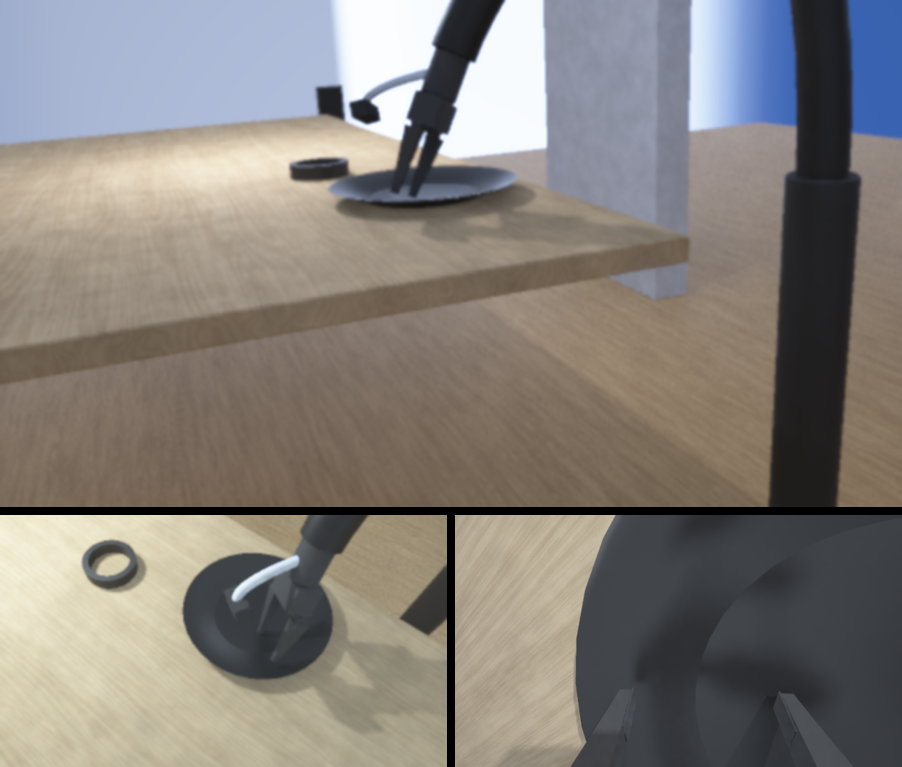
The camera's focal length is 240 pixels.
How far is the plate at (744, 636) from where the picture was taken? No need to be exact. Answer: Approximately 11 cm.
Give the depth of point (470, 764) relative to the camera. No need to be exact. Answer: Depth: 20 cm.
At what distance from the camera does point (687, 548) appear? No need to be exact. Answer: Its depth is about 10 cm.
Q: distance between point (691, 646) and point (781, 581)? No need to be exact. Answer: About 5 cm, straight-line.
Can you measure point (470, 764) to the plate at (744, 636)? No need to be exact. Answer: ~25 cm
So which is further, point (691, 646) or point (844, 566)? Answer: Point (691, 646) is more distant.
